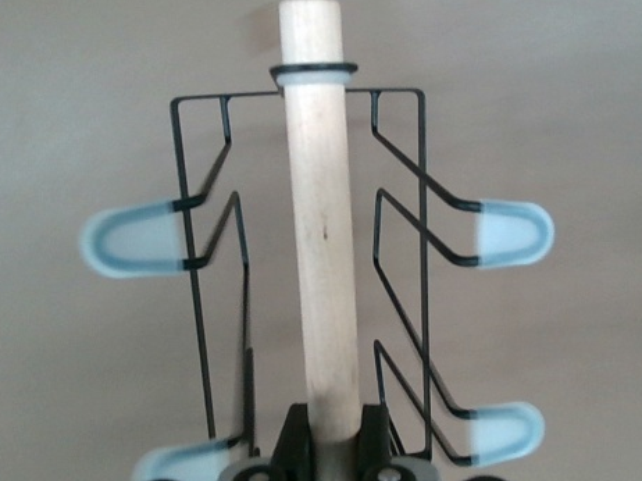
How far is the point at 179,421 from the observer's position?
1.638 ft

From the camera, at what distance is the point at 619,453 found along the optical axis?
1.482 feet

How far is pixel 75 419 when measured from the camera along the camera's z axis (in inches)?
20.18

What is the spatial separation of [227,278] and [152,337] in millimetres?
88

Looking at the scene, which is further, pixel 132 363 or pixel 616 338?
pixel 132 363

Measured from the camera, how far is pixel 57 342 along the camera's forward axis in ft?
1.620

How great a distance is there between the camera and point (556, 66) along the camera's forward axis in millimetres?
378

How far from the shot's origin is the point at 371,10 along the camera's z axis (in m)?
0.386

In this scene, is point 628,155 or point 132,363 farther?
point 132,363

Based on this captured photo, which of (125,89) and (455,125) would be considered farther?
(125,89)

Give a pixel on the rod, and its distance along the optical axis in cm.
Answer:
(320,241), 12.7 cm

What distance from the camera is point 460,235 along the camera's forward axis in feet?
1.381

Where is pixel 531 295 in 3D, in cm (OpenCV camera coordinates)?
(17.2, 4.5, 42.6)

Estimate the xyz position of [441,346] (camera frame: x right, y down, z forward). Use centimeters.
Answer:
(10.1, 8.9, 44.8)

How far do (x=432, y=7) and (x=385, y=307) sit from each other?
0.235 meters

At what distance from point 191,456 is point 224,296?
0.981 ft

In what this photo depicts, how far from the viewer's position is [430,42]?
386mm

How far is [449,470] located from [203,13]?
15.52 inches
